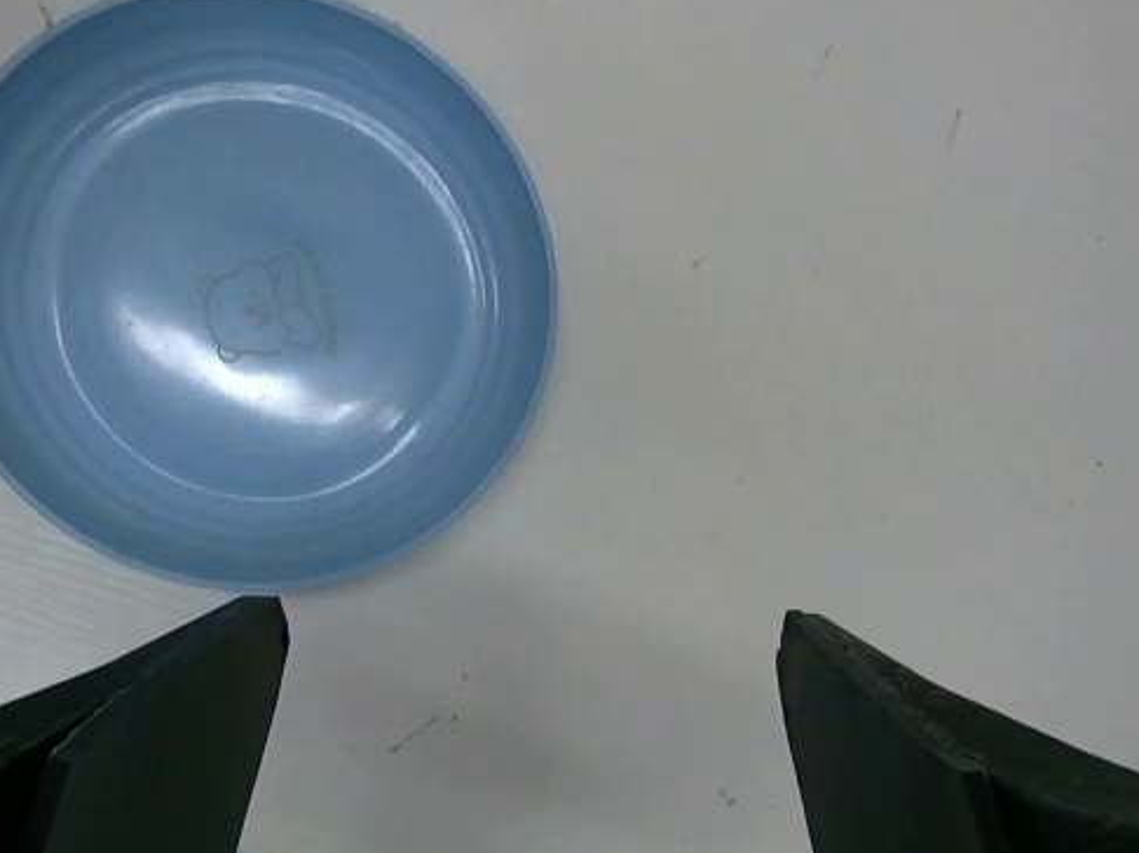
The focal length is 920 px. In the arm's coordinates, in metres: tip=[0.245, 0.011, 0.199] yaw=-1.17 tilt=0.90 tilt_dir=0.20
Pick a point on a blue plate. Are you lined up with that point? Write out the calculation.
Blue plate: pixel (242, 280)
Going straight down, the gripper lands at: (420, 563)
Error right in the image ≈ -0.063 m
Error up in the image ≈ 0.098 m
Image right, in the arm's axes = (cos(yaw), sin(yaw)) = (cos(-1.17), sin(-1.17)) = (0.390, -0.921)
Image up, in the arm's axes = (-sin(yaw), cos(yaw)) = (0.921, 0.390)
Move = error right × image right + error up × image up = -0.063 × (0.390, -0.921) + 0.098 × (0.921, 0.390) = (0.066, 0.096) m
Target = tip + move = (0.245, 0.011) + (0.066, 0.096) = (0.311, 0.107) m
Distance to move = √(0.066² + 0.096²) = 0.116 m
Lined up (within 0.02 m)? 0.116 ≥ 0.02, so no
